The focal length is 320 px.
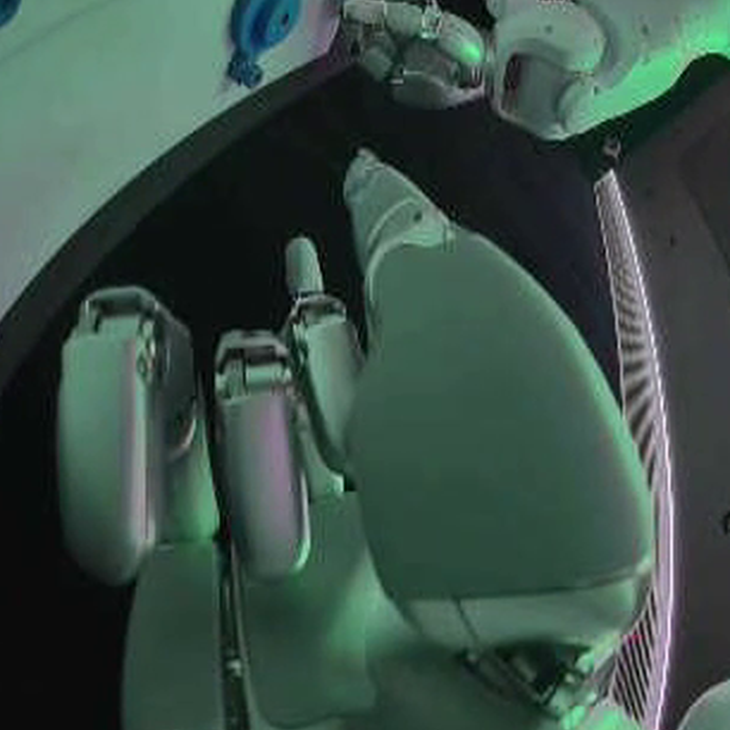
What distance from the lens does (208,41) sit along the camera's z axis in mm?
146

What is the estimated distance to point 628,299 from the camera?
1605 mm

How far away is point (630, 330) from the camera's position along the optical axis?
1535mm

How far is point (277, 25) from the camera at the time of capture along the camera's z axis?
162 millimetres

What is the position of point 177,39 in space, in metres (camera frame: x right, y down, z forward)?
(-0.110, -0.138, 0.124)

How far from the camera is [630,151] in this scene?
1.85m

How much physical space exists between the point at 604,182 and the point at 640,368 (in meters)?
1.53

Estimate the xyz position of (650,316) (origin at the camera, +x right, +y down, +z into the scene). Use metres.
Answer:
(1.706, -0.169, 1.449)

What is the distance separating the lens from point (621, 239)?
5.838ft

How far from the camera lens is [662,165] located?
1513 mm

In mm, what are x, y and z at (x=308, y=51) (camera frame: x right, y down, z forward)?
(-66, -260, 269)

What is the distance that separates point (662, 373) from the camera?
129.6 cm

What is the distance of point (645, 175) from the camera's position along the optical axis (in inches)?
65.98

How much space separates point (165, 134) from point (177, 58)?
0.171ft
